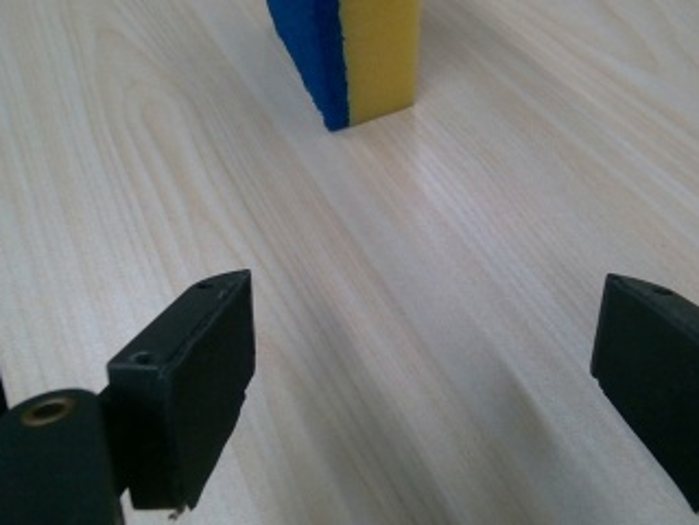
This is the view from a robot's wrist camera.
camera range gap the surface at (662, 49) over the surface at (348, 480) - 5.4 cm
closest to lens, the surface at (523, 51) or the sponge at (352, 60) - The sponge at (352, 60)
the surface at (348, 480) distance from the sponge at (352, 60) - 12.0 cm
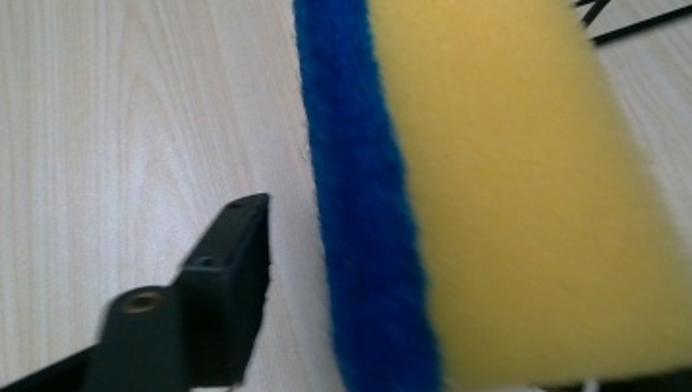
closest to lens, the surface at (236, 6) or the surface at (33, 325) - The surface at (33, 325)
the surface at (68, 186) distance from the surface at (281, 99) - 9.3 cm
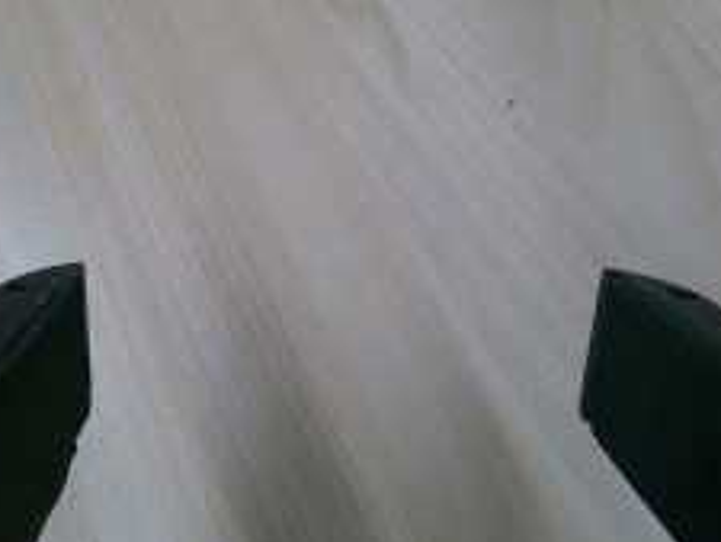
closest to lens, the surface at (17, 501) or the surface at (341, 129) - The surface at (17, 501)
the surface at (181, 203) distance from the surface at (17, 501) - 9.1 cm
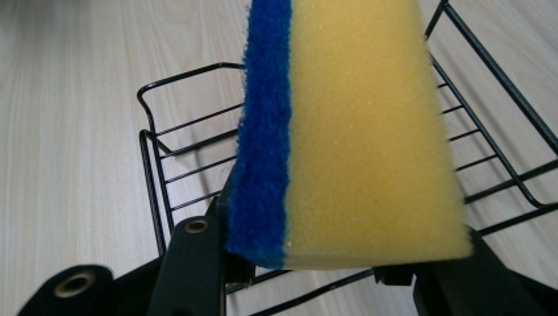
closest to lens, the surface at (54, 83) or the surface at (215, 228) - The surface at (215, 228)
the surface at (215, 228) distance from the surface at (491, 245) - 18.2 cm
